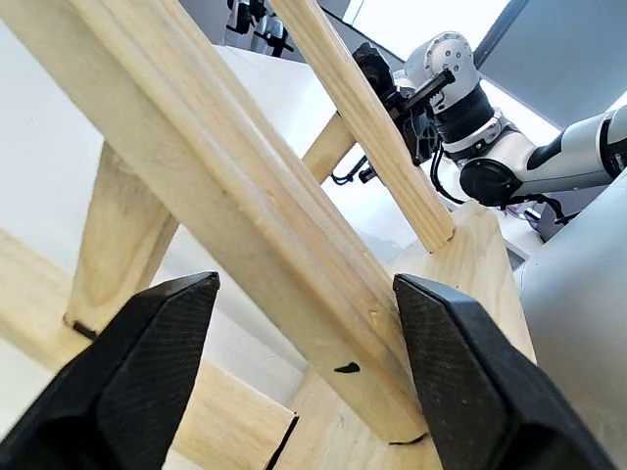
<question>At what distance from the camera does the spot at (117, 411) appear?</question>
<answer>I'd estimate 5.4 cm.</answer>
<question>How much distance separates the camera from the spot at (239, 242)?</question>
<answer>Close to 7.5 cm.</answer>
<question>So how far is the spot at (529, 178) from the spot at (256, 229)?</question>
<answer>The distance is about 40.7 cm.</answer>
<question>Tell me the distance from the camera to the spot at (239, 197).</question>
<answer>Roughly 7.6 cm from the viewpoint.</answer>
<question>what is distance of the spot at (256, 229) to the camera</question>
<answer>Around 7.4 cm.</answer>
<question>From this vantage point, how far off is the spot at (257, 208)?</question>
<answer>Depth: 7.5 cm.</answer>
